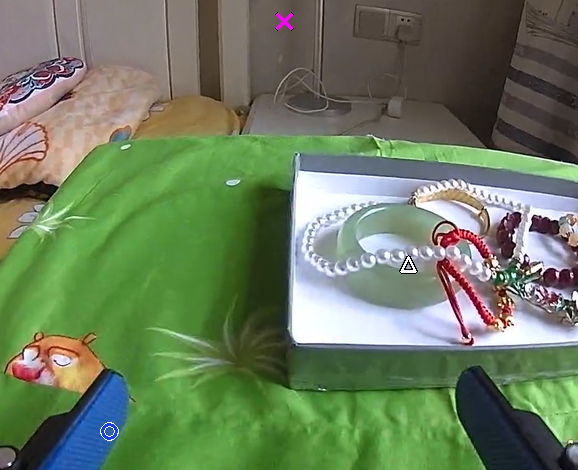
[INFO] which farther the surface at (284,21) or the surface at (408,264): The surface at (284,21)
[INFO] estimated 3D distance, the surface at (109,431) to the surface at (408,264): 6.1 inches
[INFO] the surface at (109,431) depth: 3.6 inches
